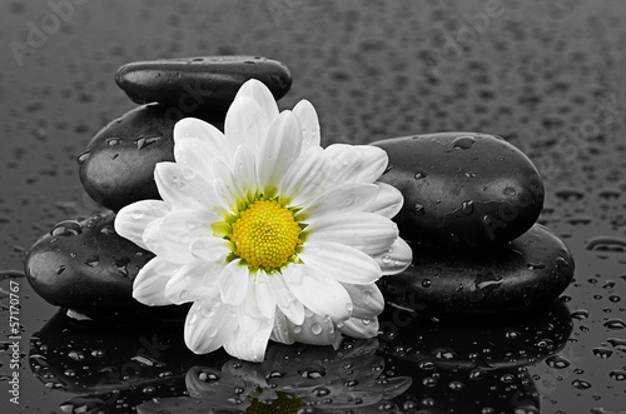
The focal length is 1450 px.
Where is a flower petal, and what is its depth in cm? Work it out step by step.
Pixel: (353, 230)
Endpoints: (307, 228), (397, 234)
Size in the image = sqrt((397 - 307)**2 + (234 - 228)**2) = 90 px
Physical size ~ 2.1 cm
Depth = focal length * physical size / size in the image = 1450 * 2.1 / 90 = 33.8 cm
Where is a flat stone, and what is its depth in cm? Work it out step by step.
Pixel: (483, 277)
Endpoints: (383, 292), (571, 264)
Size in the image = sqrt((571 - 383)**2 + (292 - 264)**2) = 190 px
Physical size ~ 4.7 cm
Depth = focal length * physical size / size in the image = 1450 * 4.7 / 190 = 35.9 cm
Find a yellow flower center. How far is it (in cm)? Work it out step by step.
Pixel: (266, 235)
Endpoints: (261, 268), (271, 200)
Size in the image = sqrt((271 - 261)**2 + (268 - 200)**2) = 69 px
Physical size ~ 1.6 cm
Depth = focal length * physical size / size in the image = 1450 * 1.6 / 69 = 33.6 cm
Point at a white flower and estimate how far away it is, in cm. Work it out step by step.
Pixel: (268, 230)
Endpoints: (120, 210), (411, 258)
Size in the image = sqrt((411 - 120)**2 + (258 - 210)**2) = 295 px
Physical size ~ 6.8 cm
Depth = focal length * physical size / size in the image = 1450 * 6.8 / 295 = 33.4 cm
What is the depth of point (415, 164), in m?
0.369
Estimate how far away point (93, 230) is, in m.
0.369
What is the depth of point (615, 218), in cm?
42.6
